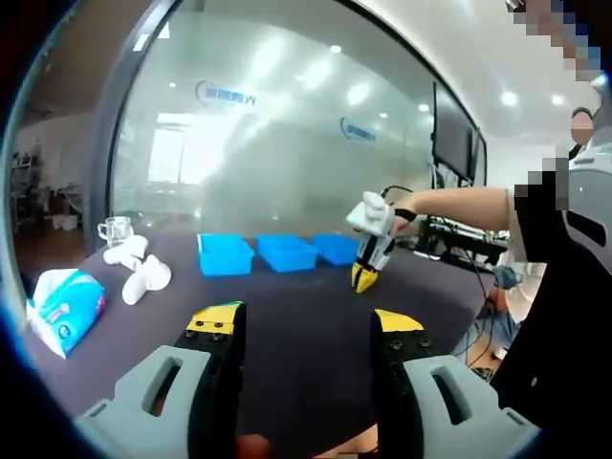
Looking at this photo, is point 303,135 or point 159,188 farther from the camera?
point 303,135

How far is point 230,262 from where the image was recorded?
393 millimetres

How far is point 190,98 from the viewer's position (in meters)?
0.524

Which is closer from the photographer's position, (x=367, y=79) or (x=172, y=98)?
(x=172, y=98)

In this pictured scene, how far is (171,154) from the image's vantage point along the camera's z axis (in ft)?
1.785

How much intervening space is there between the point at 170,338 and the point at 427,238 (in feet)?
3.129

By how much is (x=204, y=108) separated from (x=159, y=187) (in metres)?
0.318

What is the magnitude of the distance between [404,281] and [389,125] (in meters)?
0.937

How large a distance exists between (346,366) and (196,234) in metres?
0.654

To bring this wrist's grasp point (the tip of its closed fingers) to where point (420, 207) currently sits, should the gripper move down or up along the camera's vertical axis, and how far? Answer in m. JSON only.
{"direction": "up", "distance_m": 0.080}

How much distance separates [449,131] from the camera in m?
0.723

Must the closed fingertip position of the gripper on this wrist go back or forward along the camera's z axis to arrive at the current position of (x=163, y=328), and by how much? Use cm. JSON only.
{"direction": "forward", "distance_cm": 6.2}

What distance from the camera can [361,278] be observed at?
39.3cm

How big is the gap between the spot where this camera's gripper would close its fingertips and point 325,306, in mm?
232

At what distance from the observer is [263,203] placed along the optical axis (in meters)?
0.755

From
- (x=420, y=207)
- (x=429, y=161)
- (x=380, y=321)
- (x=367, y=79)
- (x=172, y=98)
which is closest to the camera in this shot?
(x=380, y=321)

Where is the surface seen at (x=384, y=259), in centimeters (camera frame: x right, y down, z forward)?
(14.3, 7.4, 37.2)

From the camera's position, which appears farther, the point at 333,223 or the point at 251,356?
the point at 333,223

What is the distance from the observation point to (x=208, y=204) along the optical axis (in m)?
0.650

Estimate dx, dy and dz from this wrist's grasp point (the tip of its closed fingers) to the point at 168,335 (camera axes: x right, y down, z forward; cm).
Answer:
(-17.9, 9.4, 5.5)

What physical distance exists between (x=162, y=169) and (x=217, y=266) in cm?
44.3

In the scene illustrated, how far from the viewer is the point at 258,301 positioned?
0.319 metres

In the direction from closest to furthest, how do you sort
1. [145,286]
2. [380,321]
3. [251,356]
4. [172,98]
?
1. [380,321]
2. [251,356]
3. [145,286]
4. [172,98]

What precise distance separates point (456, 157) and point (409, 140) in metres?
0.424

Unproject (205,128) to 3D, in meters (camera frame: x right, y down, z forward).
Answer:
(-0.370, -0.324, 0.584)

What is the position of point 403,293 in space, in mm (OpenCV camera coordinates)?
(206, 161, 402)

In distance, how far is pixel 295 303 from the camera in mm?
332
